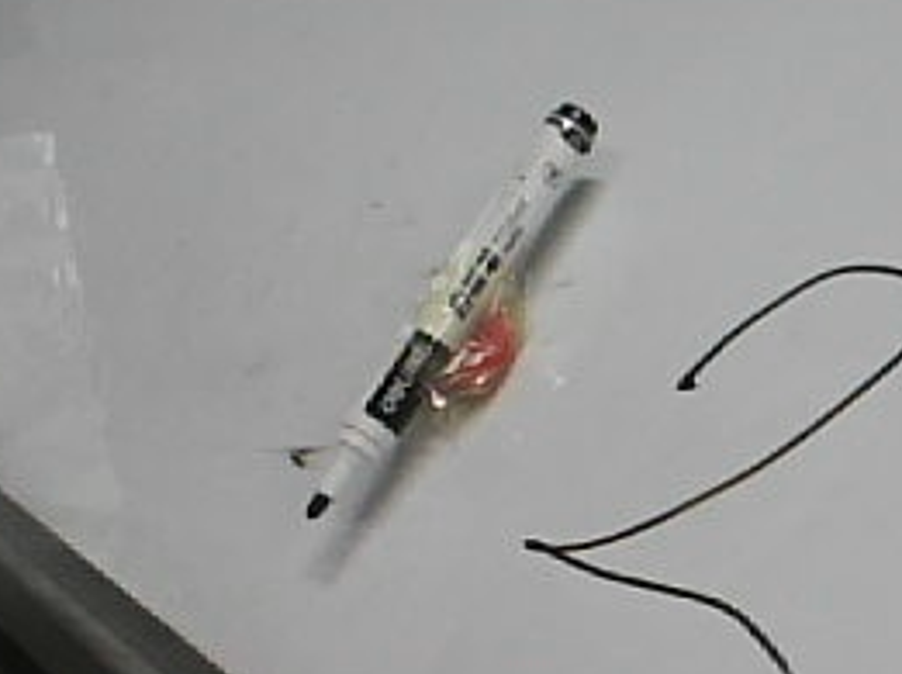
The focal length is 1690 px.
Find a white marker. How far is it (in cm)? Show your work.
Location: (523, 202)
Opposite edges: (314, 516), (579, 111)
Apparent size = √((579 − 314)² + (516 − 111)²) = 484 px
True size ≈ 13.6 cm
Distance from the camera = focal length × true size / apparent size = 1690 × 13.6 / 484 = 47.5 cm
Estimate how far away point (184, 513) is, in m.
0.523
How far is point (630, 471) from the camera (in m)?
0.432
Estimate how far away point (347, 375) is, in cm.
51.6
